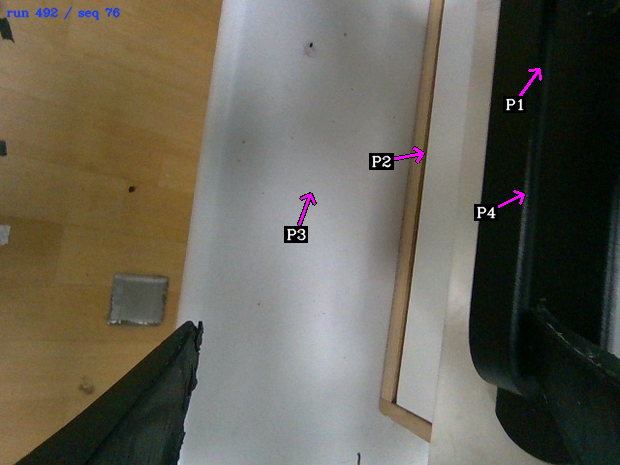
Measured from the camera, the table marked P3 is 27cm away.
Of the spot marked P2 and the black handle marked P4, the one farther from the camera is the spot marked P2.
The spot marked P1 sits 10cm from the camera.
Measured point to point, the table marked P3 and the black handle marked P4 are 19cm apart.
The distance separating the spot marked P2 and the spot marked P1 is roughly 22cm.
